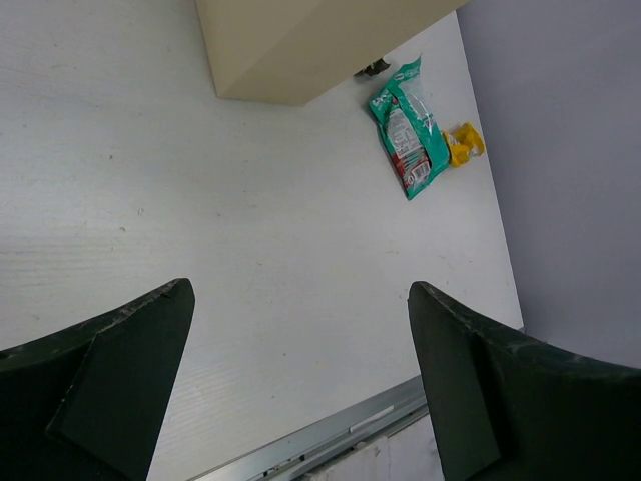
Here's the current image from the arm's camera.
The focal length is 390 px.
In this picture, how far from the camera is the spot at pixel (289,419)?
(A) 13 cm
(B) 21 cm
(C) 35 cm
Answer: (C) 35 cm
Tell me the distance between the camera and the spot at pixel (236,186).
(A) 36 cm
(B) 18 cm
(C) 153 cm
(D) 74 cm
Answer: (A) 36 cm
Check whether the spot at pixel (67,283) lies at a greater depth than the spot at pixel (228,109).
(A) No
(B) Yes
Answer: (A) No
Depth of the spot at pixel (243,293) from the viewer?
(A) 18 cm
(B) 35 cm
Answer: (B) 35 cm
Is the spot at pixel (311,424) located more distant from the camera compared to the spot at pixel (41,150)?
(A) Yes
(B) No
Answer: (A) Yes
Could you tell me how far apart the spot at pixel (228,109) and the spot at pixel (41,150) really are?
(A) 10 cm
(B) 16 cm
Answer: (B) 16 cm
From the spot at pixel (311,424), how far is the spot at pixel (243,293)?
(A) 14 cm
(B) 7 cm
Answer: (A) 14 cm
What is the distance between the spot at pixel (289,419) and the spot at pixel (67,283), measured point to point?
(A) 12 cm
(B) 21 cm
Answer: (B) 21 cm
